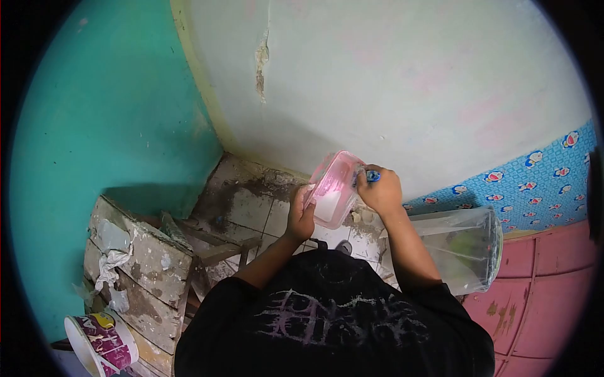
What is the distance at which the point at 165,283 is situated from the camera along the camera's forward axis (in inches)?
12.98

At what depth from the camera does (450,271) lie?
2.487 ft

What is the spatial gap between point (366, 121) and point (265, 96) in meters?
0.412

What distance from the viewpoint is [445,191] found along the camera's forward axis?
903 millimetres

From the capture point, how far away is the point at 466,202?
0.924 metres

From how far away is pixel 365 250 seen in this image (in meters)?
1.420

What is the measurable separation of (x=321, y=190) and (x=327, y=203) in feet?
0.135

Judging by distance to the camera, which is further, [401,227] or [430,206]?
[430,206]

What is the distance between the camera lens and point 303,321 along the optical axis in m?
0.205

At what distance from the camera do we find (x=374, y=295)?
0.870 feet

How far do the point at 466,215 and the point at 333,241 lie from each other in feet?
3.103

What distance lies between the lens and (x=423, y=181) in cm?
93.4

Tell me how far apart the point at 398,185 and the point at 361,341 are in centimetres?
29.5

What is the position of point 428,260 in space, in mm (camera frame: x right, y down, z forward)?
(244, 130, 316)

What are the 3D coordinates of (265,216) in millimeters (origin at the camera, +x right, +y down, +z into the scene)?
(-295, 150, 1354)

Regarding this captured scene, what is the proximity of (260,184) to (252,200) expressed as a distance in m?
0.133

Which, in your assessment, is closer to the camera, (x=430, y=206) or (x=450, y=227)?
(x=450, y=227)

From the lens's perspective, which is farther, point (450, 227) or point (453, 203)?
point (453, 203)

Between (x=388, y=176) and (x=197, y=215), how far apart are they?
1338mm

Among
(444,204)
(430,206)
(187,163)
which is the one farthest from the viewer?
(430,206)

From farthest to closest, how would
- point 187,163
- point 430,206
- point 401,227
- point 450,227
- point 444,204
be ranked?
point 430,206 → point 444,204 → point 187,163 → point 450,227 → point 401,227

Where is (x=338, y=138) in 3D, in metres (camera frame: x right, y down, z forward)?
(0.140, -0.253, 0.821)

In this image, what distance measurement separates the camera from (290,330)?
187 mm
